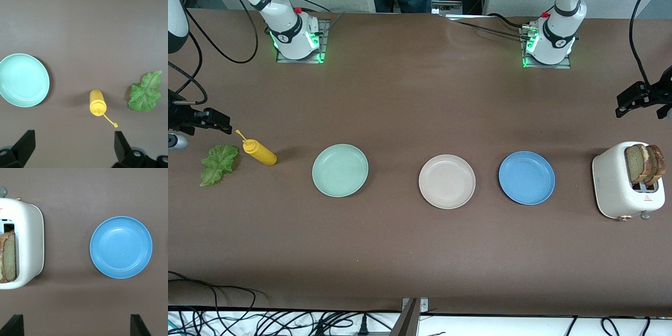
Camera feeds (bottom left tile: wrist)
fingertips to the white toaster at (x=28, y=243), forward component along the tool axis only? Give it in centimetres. That'd be 28.3 centimetres.
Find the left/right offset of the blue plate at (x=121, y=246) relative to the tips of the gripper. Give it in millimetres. That's 115 millimetres to the right.
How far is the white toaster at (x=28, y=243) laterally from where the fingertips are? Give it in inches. 5.4 inches to the left.
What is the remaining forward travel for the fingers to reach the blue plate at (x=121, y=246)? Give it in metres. 0.433 metres or so.
